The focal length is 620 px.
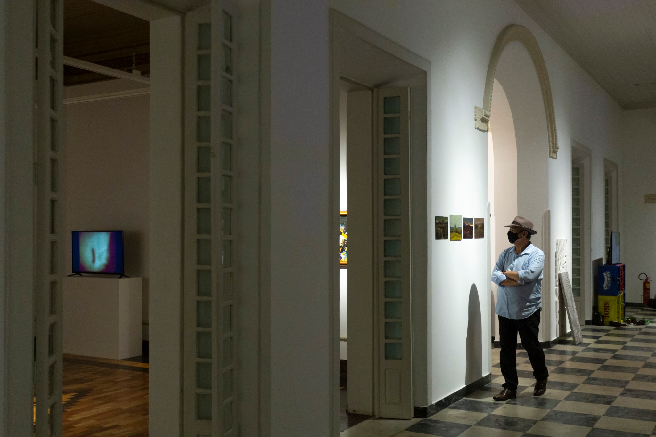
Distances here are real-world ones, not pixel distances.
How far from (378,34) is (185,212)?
7.88 ft

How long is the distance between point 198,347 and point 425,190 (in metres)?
2.93

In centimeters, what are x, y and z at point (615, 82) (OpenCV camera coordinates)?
(639, -303, 1370)

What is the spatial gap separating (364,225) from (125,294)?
203 inches

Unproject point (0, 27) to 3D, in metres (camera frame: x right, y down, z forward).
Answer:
(-1.30, -0.76, 2.45)

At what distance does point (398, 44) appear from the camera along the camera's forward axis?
5.32 metres

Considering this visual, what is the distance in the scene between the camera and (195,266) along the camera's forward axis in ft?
11.6

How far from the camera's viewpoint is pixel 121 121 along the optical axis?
10.4m

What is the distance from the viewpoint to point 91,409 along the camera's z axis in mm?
6504

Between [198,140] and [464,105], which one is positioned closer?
[198,140]

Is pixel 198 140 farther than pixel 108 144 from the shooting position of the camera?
No

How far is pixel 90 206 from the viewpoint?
10.7 meters

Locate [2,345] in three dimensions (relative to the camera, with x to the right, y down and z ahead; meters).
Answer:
(-1.29, 0.50, 2.44)

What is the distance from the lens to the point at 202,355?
11.8ft

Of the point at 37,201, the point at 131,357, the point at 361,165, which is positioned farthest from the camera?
the point at 131,357

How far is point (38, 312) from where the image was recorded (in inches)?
100

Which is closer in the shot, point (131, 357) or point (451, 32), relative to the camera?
point (451, 32)

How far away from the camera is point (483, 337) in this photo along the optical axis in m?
7.00

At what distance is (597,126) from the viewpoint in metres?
13.5

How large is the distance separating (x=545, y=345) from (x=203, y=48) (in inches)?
311

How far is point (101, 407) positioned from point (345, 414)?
8.84 ft

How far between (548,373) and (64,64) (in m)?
7.53

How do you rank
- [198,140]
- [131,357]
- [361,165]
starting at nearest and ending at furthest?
[198,140] → [361,165] → [131,357]
